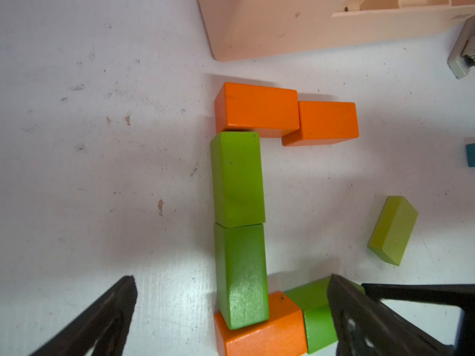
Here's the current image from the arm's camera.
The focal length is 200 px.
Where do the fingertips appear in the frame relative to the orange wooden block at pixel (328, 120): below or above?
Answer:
below
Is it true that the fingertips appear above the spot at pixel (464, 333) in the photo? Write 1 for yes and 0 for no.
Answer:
1
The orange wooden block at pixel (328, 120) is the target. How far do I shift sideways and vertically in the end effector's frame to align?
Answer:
right: 7.9 centimeters, then up: 5.3 centimeters
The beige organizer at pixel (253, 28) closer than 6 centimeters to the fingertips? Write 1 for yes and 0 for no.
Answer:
0
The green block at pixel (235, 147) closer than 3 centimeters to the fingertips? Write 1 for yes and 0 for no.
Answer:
0
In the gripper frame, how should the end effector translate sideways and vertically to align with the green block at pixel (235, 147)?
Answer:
right: 0.4 centimeters, then up: 4.3 centimeters
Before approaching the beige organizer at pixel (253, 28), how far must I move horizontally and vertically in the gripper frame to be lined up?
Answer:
right: 1.6 centimeters, then up: 10.9 centimeters
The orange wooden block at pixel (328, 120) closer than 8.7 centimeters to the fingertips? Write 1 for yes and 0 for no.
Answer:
0
